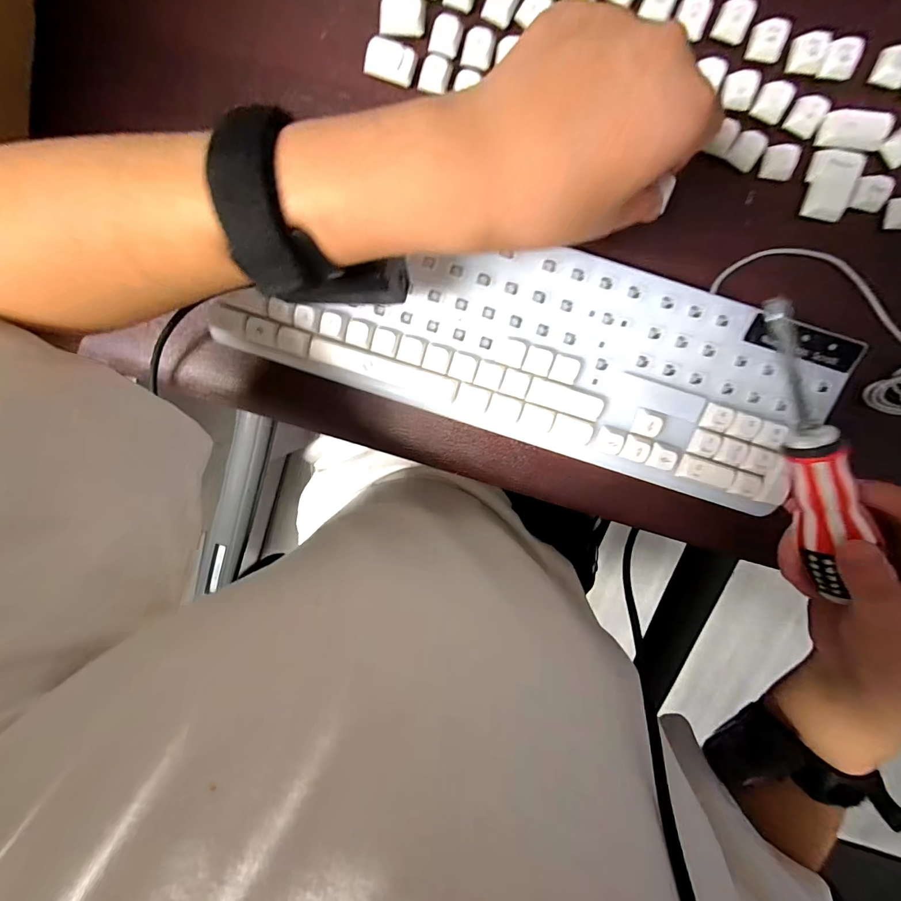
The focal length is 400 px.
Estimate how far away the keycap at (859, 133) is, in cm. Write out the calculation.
Endpoints: (819, 127), (889, 134)
True span ~ 4.2 cm
Span in the image = sqrt((889 - 819)**2 + (134 - 127)**2) = 70 px
Depth = focal length * true span / span in the image = 400 * 4.2 / 70 = 24.0 cm
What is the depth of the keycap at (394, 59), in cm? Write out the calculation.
Endpoints: (365, 54), (415, 69)
True span ~ 3.4 cm
Span in the image = sqrt((415 - 365)**2 + (69 - 54)**2) = 52 px
Depth = focal length * true span / span in the image = 400 * 3.4 / 52 = 26.2 cm
